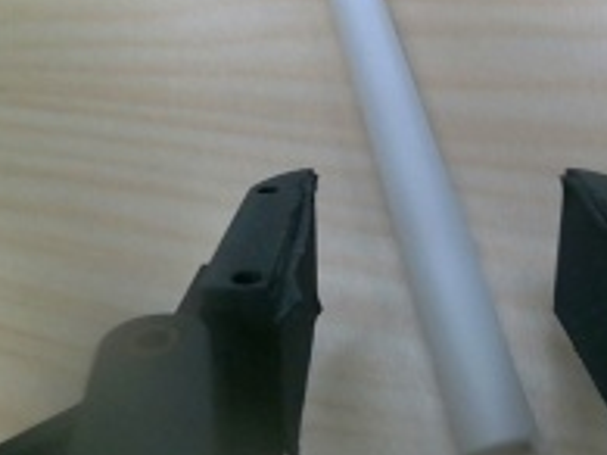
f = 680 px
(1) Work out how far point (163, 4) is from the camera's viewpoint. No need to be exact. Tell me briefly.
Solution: In this image, the depth of point (163, 4) is roughly 0.18 meters.
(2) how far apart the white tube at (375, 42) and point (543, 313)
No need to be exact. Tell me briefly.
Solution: As the crow flies, the white tube at (375, 42) to point (543, 313) is 0.07 meters.
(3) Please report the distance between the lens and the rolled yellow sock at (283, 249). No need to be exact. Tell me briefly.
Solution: I can't answer that: there isn't a rolled yellow sock in the photo.
